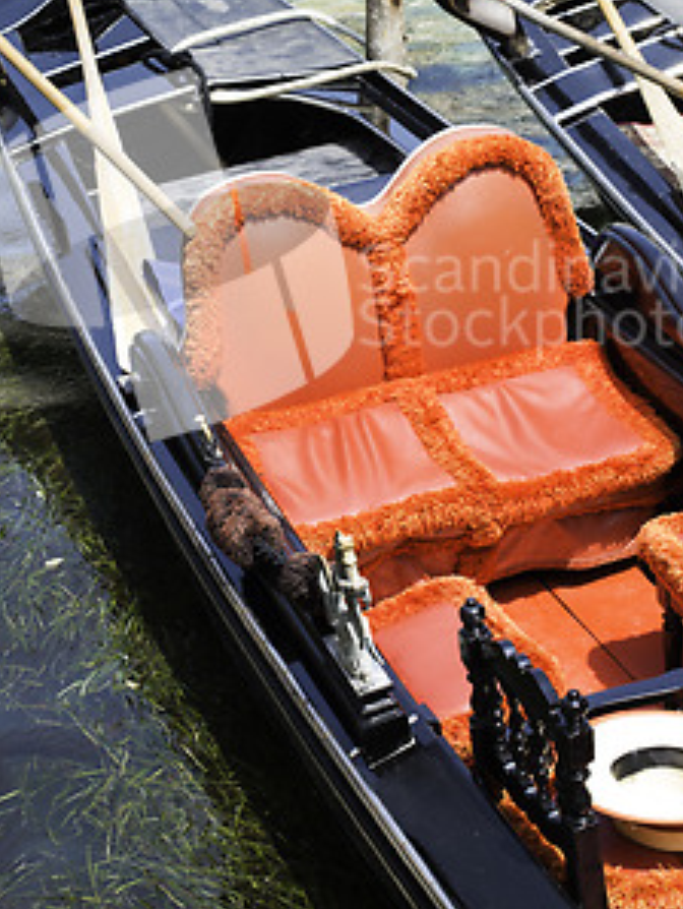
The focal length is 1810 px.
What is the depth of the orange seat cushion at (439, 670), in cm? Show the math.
Edges: (370, 613), (470, 748)
True size ≈ 22.5 cm
Size in the image = sqrt((470 - 370)^2 + (748 - 613)^2) = 168 px
Distance from the camera = focal length * true size / size in the image = 1810 * 22.5 / 168 = 242.4 cm
